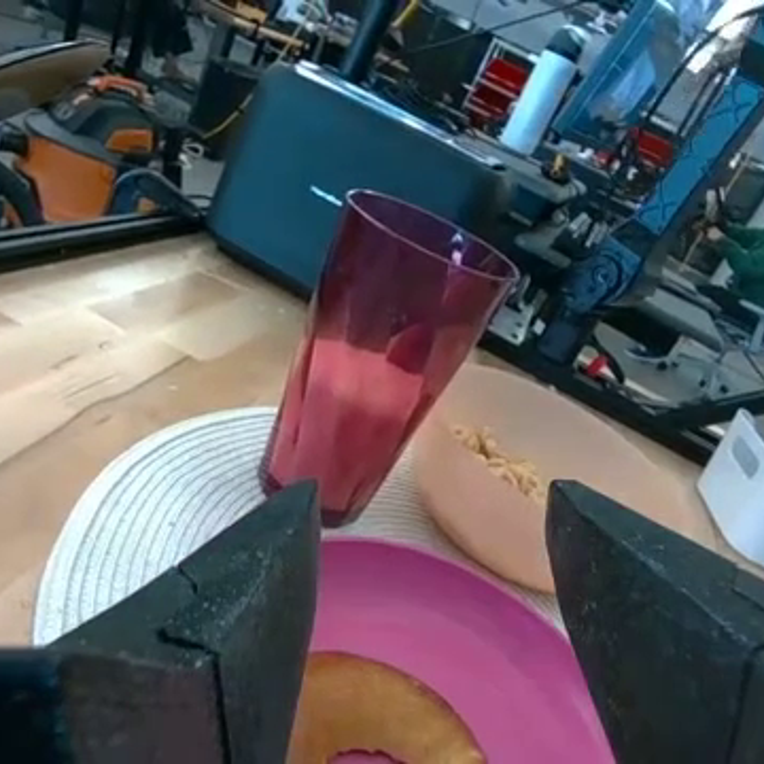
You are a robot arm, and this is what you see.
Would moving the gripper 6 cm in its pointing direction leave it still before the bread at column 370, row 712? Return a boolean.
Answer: true
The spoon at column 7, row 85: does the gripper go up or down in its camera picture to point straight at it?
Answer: up
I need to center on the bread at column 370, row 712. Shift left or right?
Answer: left
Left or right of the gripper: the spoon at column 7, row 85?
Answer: left
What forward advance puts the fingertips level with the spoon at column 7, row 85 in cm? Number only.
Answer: 12.7
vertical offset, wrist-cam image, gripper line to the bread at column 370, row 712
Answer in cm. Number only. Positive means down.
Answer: 14.4
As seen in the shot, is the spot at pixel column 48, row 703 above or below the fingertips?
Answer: below
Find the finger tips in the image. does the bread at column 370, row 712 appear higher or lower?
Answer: lower
